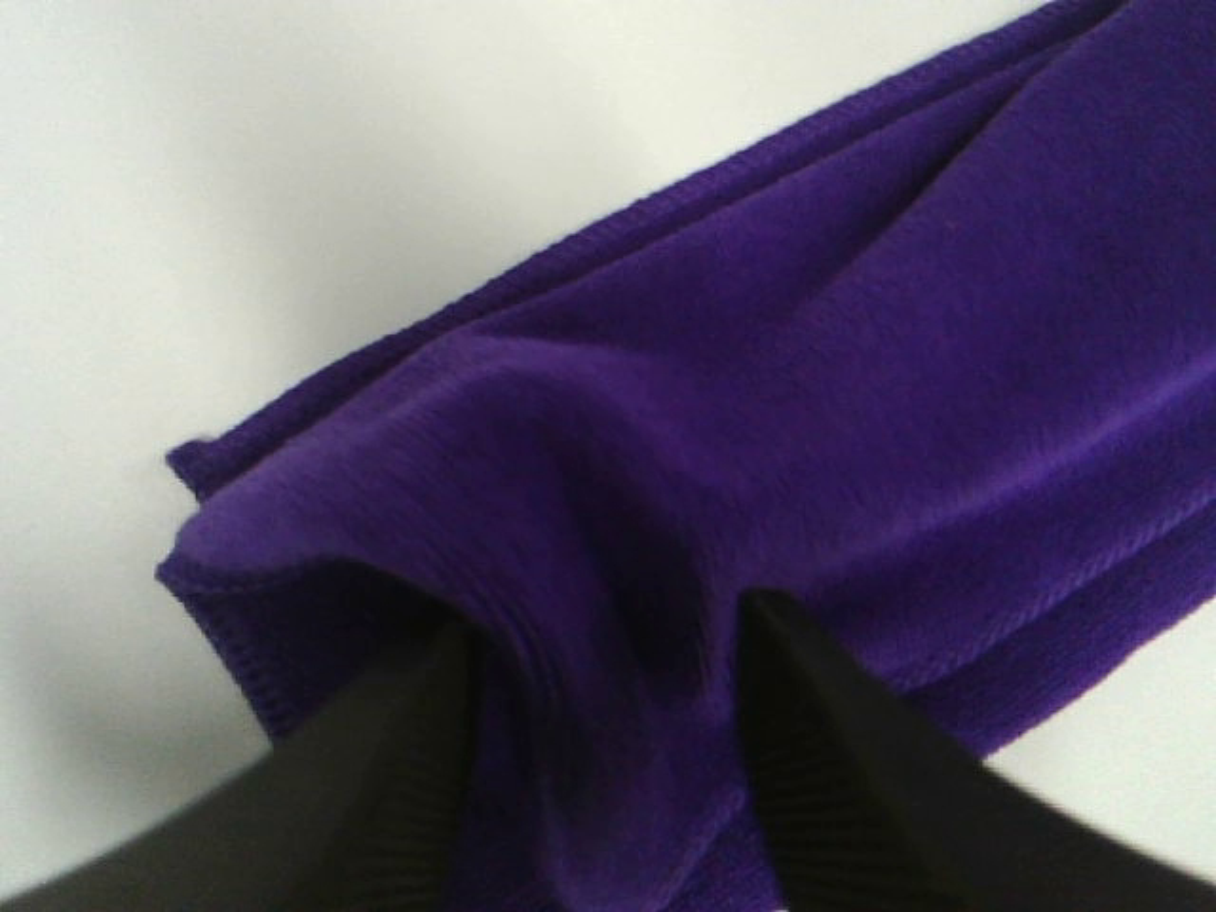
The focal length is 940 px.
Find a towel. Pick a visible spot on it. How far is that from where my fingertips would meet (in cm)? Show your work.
Where the fingertips would meet: at (603, 660), depth ≈ 12.1 cm
Towel: at (798, 437), depth ≈ 14.3 cm
Forward = object depth - fingertip depth = 14.3 - 12.1 = 2.2 cm
Right of the fingertips ≈ 3.0 cm
Down from the fingertips ≈ -2.8 cm
Total distance = √(forward² + right² + down²) = √(2.2² + 3.0² + (-2.8)²) = 4.7 cm
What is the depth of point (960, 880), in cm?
6.2
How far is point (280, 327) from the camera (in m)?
0.164
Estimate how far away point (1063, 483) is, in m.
0.156
